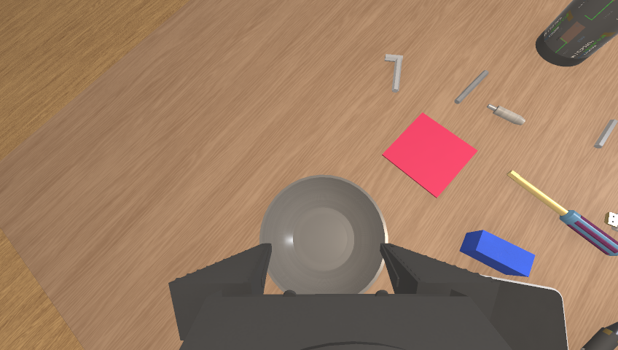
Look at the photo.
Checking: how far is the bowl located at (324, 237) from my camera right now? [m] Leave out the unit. 0.297
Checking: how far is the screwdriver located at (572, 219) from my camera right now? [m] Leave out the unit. 0.270
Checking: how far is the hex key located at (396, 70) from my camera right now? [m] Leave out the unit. 0.356
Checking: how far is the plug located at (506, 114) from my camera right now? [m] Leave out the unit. 0.319
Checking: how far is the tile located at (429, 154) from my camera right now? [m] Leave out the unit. 0.319
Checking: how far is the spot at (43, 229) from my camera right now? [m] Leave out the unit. 0.336
